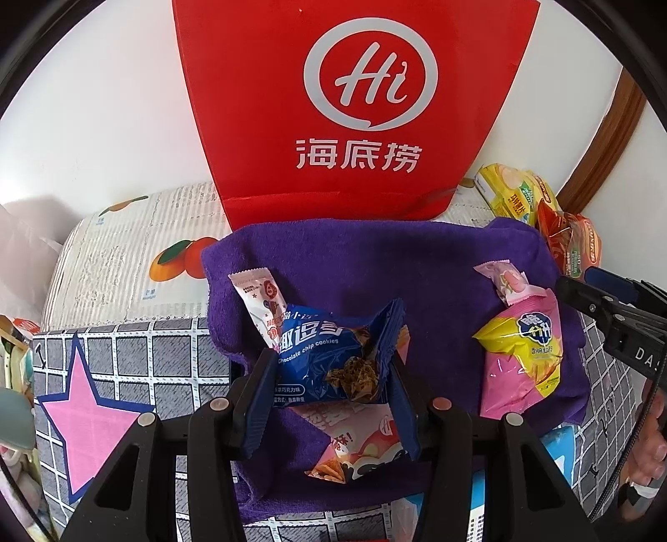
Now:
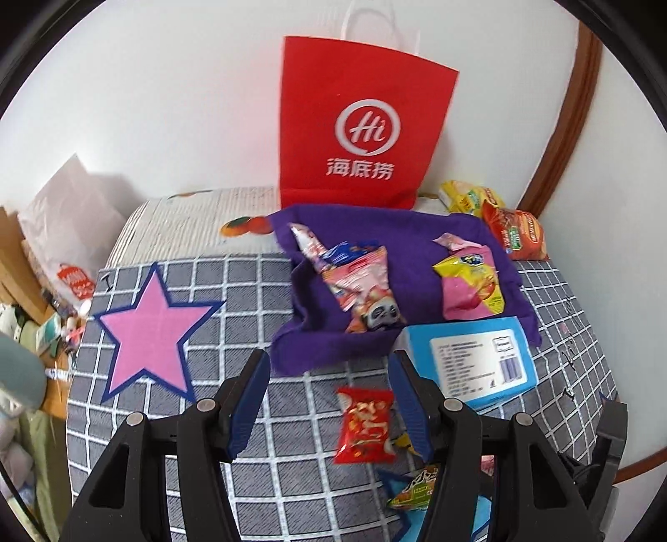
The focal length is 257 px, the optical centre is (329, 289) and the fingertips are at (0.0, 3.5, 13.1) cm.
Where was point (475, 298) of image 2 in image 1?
[530, 392]
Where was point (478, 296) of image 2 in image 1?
[534, 387]
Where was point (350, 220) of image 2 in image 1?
[341, 252]
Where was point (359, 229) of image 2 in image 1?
[358, 267]
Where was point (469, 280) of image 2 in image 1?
[526, 364]
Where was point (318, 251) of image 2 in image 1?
[279, 336]
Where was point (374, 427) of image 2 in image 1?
out of view
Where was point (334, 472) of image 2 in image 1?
out of view
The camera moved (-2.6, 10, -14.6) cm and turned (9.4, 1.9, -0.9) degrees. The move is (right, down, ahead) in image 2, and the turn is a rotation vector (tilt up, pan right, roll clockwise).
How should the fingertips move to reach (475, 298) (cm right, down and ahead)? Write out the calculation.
In image 1: (530, 392)
Lens distortion: too large to triangulate
Estimated depth ≈ 28.6 cm
Right of the camera ≈ 18.5 cm
Down from the camera ≈ 1.1 cm
From the fingertips = (right, down, depth) − fingertips = (18.5, 1.1, 28.6) − (0.0, 3.5, 13.1) = (18.5, -2.4, 15.5) cm
Would closing now pinch that exact spot? no
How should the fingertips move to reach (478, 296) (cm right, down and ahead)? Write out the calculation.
In image 1: (534, 387)
Lens distortion: too large to triangulate
Estimated depth ≈ 28.8 cm
Right of the camera ≈ 19.1 cm
Down from the camera ≈ 0.9 cm
From the fingertips = (right, down, depth) − fingertips = (19.1, 0.9, 28.8) − (0.0, 3.5, 13.1) = (19.1, -2.6, 15.7) cm
Would closing now pinch that exact spot? no
